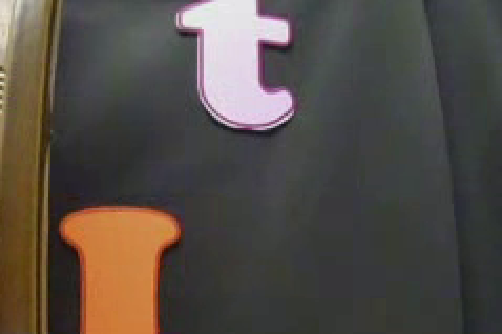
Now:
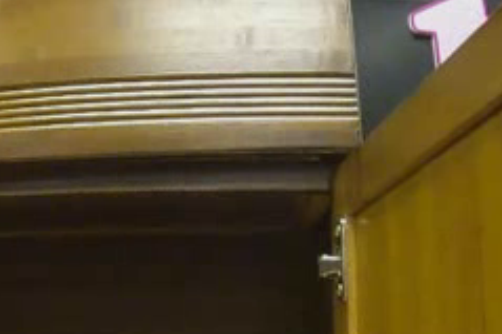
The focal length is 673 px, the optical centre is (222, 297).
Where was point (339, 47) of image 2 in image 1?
[17, 43]
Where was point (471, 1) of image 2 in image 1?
out of view
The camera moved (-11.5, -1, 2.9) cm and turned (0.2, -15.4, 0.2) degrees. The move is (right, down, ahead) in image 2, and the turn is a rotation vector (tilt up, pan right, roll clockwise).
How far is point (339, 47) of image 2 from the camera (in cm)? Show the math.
Match in image 1: (17, 43)
Lens distortion: too large to triangulate
Estimated depth ≈ 43.5 cm
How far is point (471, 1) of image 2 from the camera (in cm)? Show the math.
Match in image 1: out of view, so can't triangulate
Estimated depth ≈ 104.0 cm
